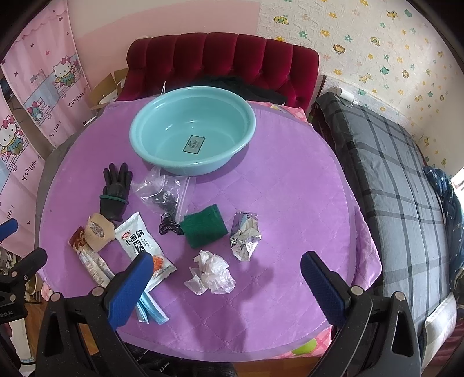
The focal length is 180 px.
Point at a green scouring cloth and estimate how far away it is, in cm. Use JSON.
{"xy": [204, 226], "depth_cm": 32.3}
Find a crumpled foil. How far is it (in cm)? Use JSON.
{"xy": [245, 236], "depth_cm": 27.8}
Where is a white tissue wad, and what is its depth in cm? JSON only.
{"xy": [213, 273], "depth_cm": 25.7}
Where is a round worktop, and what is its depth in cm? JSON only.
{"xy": [290, 203], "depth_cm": 36.0}
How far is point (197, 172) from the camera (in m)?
0.34
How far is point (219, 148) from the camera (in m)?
0.42
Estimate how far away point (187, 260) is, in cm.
30.7
